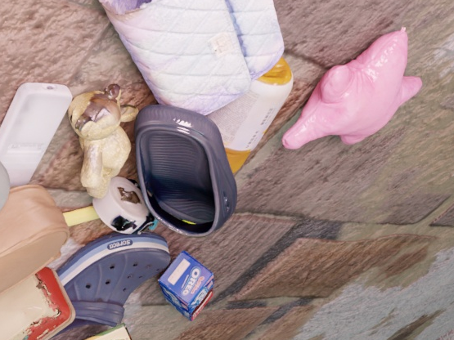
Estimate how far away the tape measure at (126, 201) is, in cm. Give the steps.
Endpoints: (111, 178), (140, 232)
Real span ≈ 7.1 cm
Span in pixels = √((140 - 111)² + (232 - 178)²) = 61 px
Focal length ≈ 750 px
Distance = focal length · real span / span in pixels = 750 · 7.1 / 61 = 87.3 cm
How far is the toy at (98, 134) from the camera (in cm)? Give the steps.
Endpoints: (83, 93), (102, 197)
Real span ≈ 11.0 cm
Span in pixels = √((102 - 83)² + (197 - 93)²) = 106 px
Distance = focal length · real span / span in pixels = 750 · 11.0 / 106 = 77.8 cm
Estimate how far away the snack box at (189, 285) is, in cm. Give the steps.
Endpoints: (169, 265), (210, 300)
Real span ≈ 7.8 cm
Span in pixels = √((210 - 169)² + (300 - 265)²) = 54 px
Distance = focal length · real span / span in pixels = 750 · 7.8 / 54 = 108.3 cm
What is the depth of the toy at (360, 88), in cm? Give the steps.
Endpoints: (282, 142), (407, 62)
Real span ≈ 17.8 cm
Span in pixels = √((407 - 282)² + (142 - 62)²) = 148 px
Distance = focal length · real span / span in pixels = 750 · 17.8 / 148 = 90.2 cm
